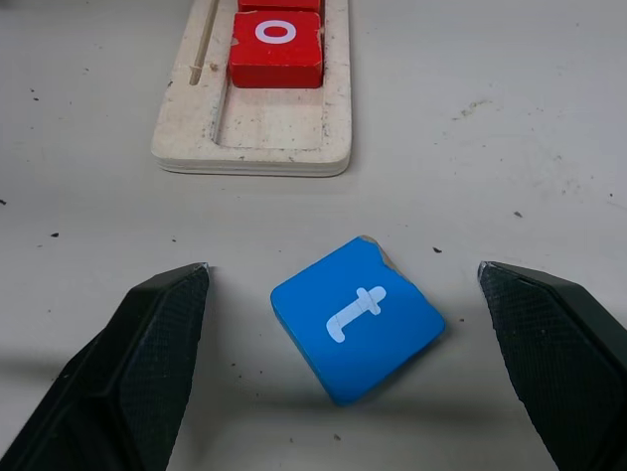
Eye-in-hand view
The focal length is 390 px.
- From this vantage point, how far off is pixel (x=258, y=316)? Answer in a sentence.
- Judging by eye, pixel (x=258, y=316) is 0.10 m from the camera.
- What's the length of the vector from pixel (x=190, y=57) to pixel (x=258, y=316)? Answer in a sentence.
- The real-world distance between pixel (x=190, y=57) and pixel (x=258, y=316) is approximately 0.10 m.
- Calculate the distance from pixel (x=187, y=411) to pixel (x=435, y=279). Answer in a sentence.
- The distance of pixel (x=187, y=411) from pixel (x=435, y=279) is about 0.07 m.
- From where this photo was taken, how far away is pixel (x=190, y=57)? Answer in a sentence.
- Looking through the camera, pixel (x=190, y=57) is about 0.14 m away.
- Tell me the distance from the viewpoint to pixel (x=187, y=411). Answer in a sentence.
- Pixel (x=187, y=411) lies at roughly 0.09 m from the camera.
- How far would I have to move to get from pixel (x=357, y=305) to pixel (x=482, y=202) in a straight line? Answer in a sentence.
- Measured point to point, pixel (x=357, y=305) and pixel (x=482, y=202) are 0.05 m apart.
